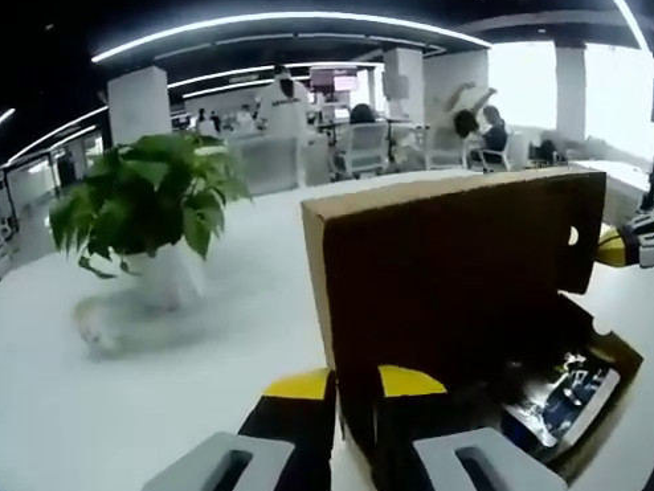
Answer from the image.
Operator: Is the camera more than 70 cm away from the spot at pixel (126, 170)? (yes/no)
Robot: No
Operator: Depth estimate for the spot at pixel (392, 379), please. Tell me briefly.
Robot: 9.4 cm from the camera.
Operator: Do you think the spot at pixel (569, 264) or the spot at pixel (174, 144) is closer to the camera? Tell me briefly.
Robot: It looks like the spot at pixel (569, 264) is nearer.
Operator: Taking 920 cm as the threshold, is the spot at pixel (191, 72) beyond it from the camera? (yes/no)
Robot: No
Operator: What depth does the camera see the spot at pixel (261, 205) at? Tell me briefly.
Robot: That's 90.4 cm.
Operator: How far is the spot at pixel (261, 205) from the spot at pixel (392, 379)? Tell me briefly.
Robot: Approximately 86.4 cm.
